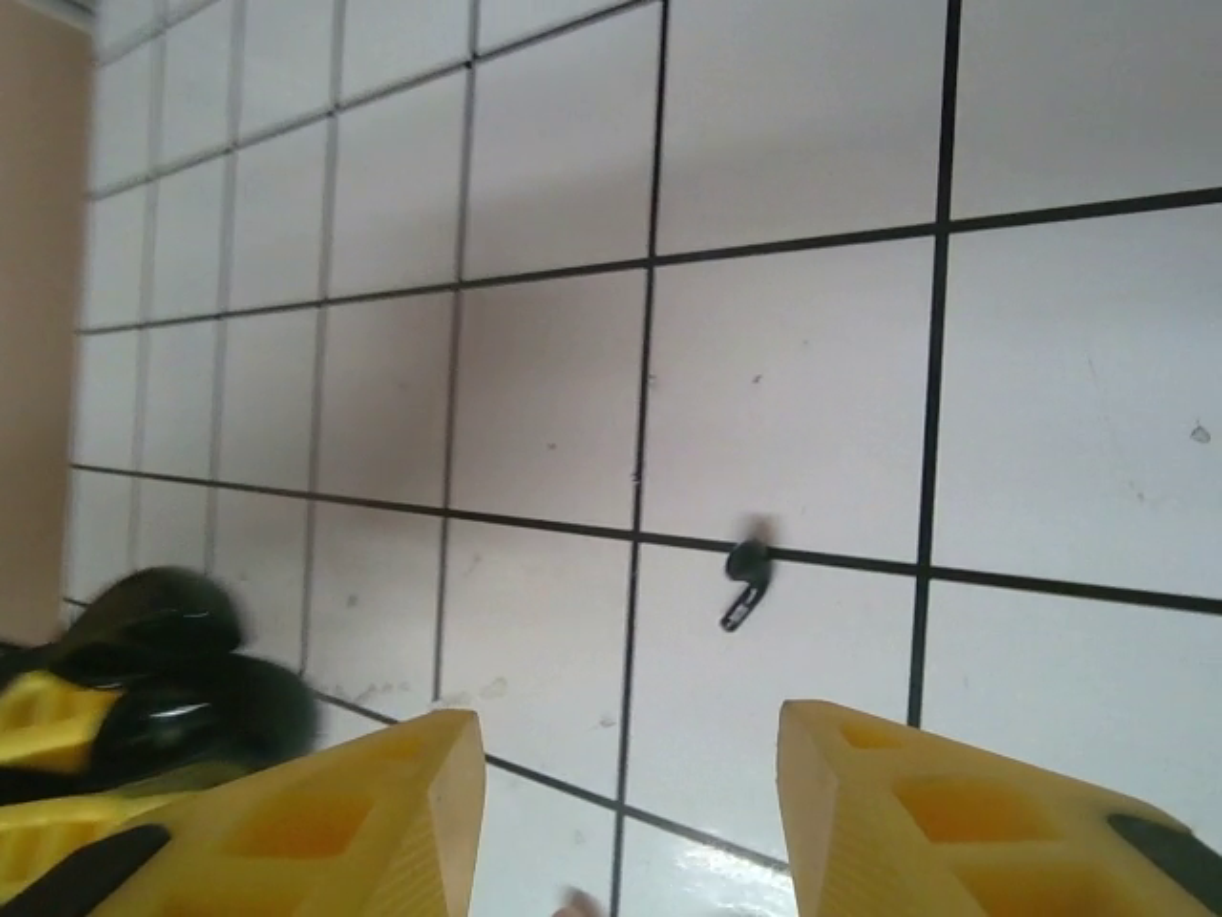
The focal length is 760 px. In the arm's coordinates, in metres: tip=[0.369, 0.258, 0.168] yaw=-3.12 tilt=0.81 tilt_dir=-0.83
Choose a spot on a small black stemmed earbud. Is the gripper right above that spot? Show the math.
Small black stemmed earbud: at (749, 564)
Where the gripper would land: (929, 629)
Error right in the image ≈ -0.053 m
Error up in the image ≈ 0.019 m
Image right, in the arm's axes = (cos(yaw), sin(yaw)) = (cos(-3.12), sin(-3.12)) = (-1.000, -0.022)
Image up, in the arm's axes = (-sin(yaw), cos(yaw)) = (0.022, -1.000)
Move = error right × image right + error up × image up = -0.053 × (-1.000, -0.022) + 0.019 × (0.022, -1.000) = (0.053, -0.018) m
New position = tip + move = (0.369, 0.258) + (0.053, -0.018) = (0.422, 0.240) m
Length of the move = √(0.053² + (-0.018)²) = 0.056 m
Lined up (within 0.02 m)? 0.056 ≥ 0.02, so no
